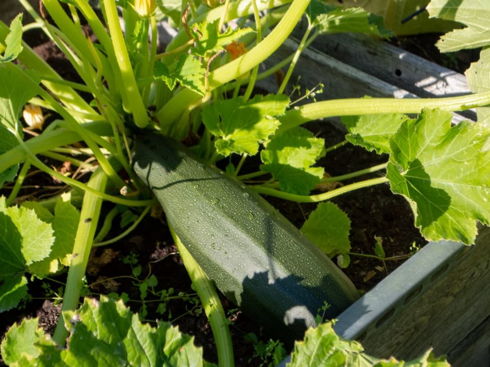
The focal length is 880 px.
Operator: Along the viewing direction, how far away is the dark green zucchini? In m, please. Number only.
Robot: 1.24
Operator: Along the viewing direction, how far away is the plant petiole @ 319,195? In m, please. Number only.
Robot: 1.28
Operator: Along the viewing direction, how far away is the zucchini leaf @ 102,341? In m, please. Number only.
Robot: 0.98
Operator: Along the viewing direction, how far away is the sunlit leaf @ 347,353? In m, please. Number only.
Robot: 0.99
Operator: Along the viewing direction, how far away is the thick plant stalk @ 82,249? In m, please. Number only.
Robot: 1.26
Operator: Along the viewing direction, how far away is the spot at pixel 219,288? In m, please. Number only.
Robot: 1.27
